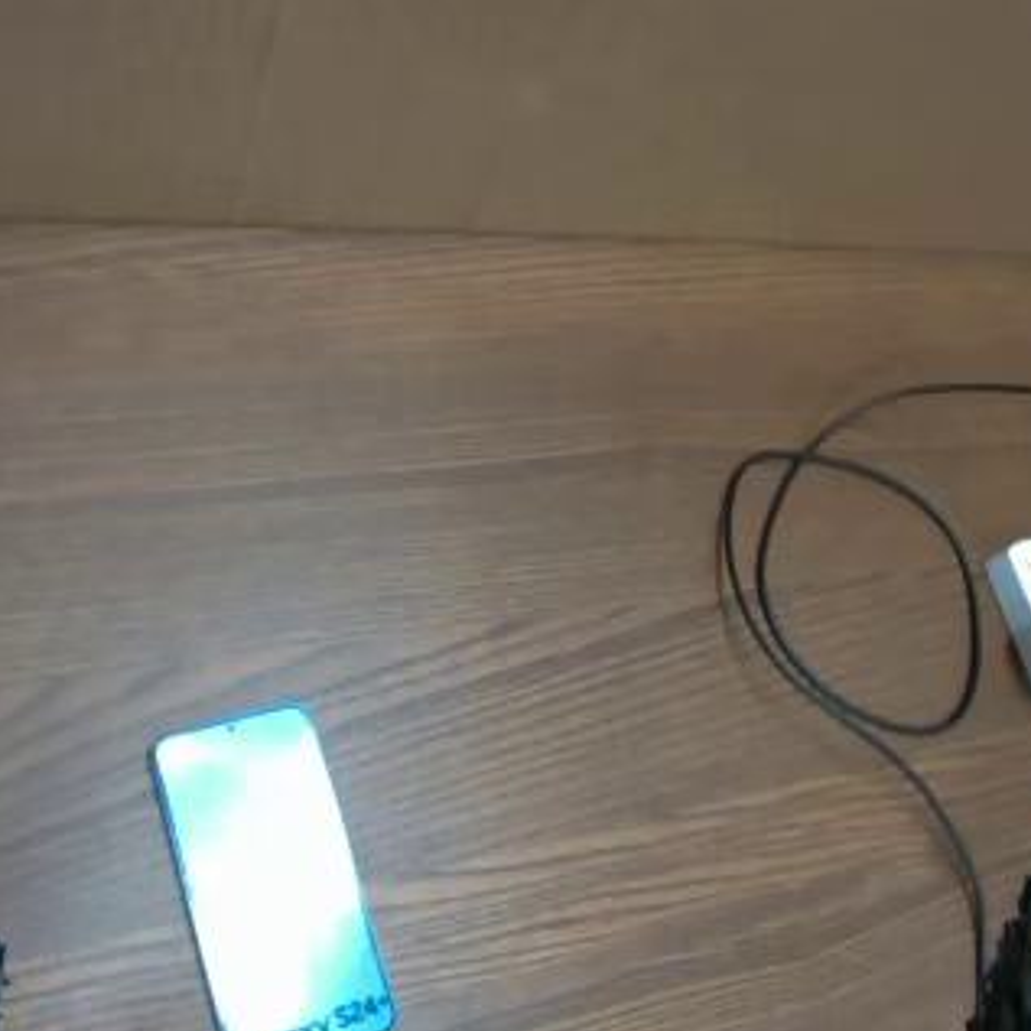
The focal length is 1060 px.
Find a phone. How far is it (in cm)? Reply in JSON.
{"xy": [265, 863], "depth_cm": 48.3}
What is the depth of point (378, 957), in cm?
48.7
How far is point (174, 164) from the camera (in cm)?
55.5
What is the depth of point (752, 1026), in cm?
54.9
